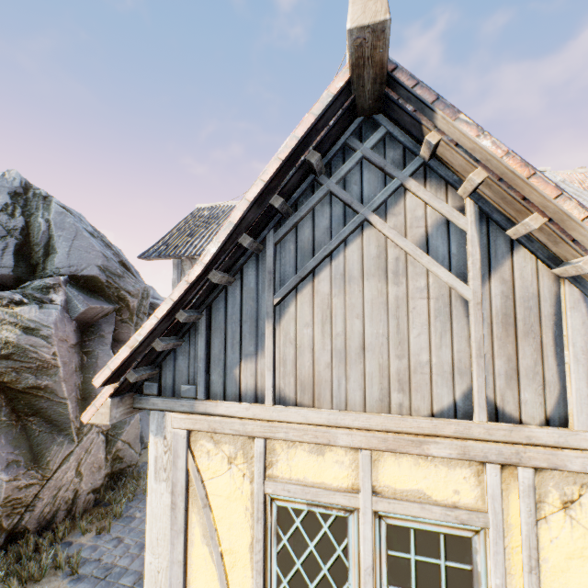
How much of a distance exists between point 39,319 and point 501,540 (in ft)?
23.2

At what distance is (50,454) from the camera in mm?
5309

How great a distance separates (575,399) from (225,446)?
8.64 ft

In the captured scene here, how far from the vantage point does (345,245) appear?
246 centimetres

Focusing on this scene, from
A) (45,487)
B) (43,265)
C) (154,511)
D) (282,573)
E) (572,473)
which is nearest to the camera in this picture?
(572,473)

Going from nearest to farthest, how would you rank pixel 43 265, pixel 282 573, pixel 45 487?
pixel 282 573, pixel 45 487, pixel 43 265

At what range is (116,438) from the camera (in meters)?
6.60

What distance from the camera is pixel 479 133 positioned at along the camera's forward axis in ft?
6.13

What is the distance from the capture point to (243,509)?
2.49 metres

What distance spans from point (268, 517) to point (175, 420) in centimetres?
114

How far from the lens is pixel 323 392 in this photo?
2.42m

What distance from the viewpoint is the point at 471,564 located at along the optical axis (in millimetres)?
2062

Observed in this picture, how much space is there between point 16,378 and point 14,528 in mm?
2407

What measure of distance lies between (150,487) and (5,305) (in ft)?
16.4

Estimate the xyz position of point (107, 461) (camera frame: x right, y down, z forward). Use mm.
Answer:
(-3990, 3578, 6273)

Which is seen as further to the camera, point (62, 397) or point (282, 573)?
point (62, 397)

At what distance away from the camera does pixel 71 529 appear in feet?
17.5

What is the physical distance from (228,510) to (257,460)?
54 cm

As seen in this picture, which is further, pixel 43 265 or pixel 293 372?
pixel 43 265

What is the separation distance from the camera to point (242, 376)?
2604 millimetres

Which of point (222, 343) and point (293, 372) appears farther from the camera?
point (222, 343)

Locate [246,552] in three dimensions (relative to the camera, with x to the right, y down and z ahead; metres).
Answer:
(-0.40, 2.16, 2.46)

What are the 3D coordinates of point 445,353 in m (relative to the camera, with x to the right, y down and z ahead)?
(1.14, 0.45, 2.22)
